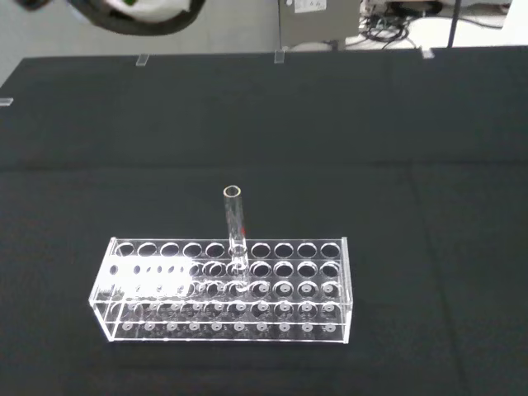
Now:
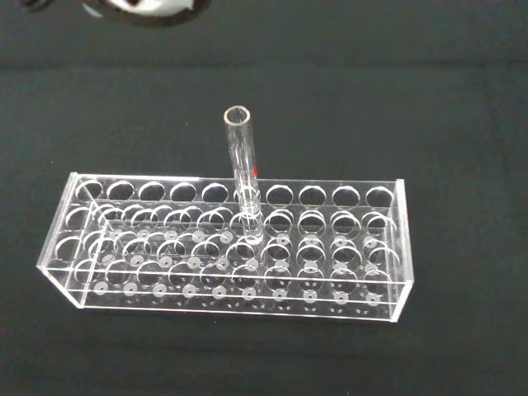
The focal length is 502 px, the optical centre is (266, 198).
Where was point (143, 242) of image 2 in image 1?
[162, 286]
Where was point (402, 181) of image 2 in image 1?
[345, 238]
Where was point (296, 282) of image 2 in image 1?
[274, 313]
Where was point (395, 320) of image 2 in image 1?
[346, 342]
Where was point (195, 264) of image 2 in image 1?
[199, 301]
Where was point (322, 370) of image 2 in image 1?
[293, 378]
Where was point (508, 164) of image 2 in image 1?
[428, 233]
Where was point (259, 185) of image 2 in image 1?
[246, 242]
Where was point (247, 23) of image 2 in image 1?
[236, 135]
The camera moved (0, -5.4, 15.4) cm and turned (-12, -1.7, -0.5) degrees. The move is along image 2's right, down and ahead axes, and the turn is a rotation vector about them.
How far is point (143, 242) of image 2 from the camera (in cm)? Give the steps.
Match in image 1: (162, 286)
Lens distortion: small
Corrected for the turn = (162, 286) rotated by (12, 1.7, 0.5) degrees = (179, 179)
Parallax in y = 179 - 242 = -63 px
Pixels from centre = 179 - 198 = -19 px
Depth = (focal length × move down - pixels from centre × move ahead) / parallax = (502 × (-5.4) - (-19) × 15.4) / (-63) = (-2710.8 - (-292.6)) / (-63) = -2418.2 / (-63) = 38.4 cm
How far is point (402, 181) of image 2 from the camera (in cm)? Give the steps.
Match in image 1: (345, 238)
Lens distortion: small
Corrected for the turn = (345, 238) rotated by (12, 1.7, 0.5) degrees = (361, 133)
Parallax in y = 133 - 181 = -48 px
Pixels from centre = 133 - 198 = -65 px
Depth = (focal length × move down - pixels from centre × move ahead) / parallax = (502 × (-5.4) - (-65) × 15.4) / (-48) = (-2710.8 - (-1001)) / (-48) = -1709.8 / (-48) = 35.6 cm
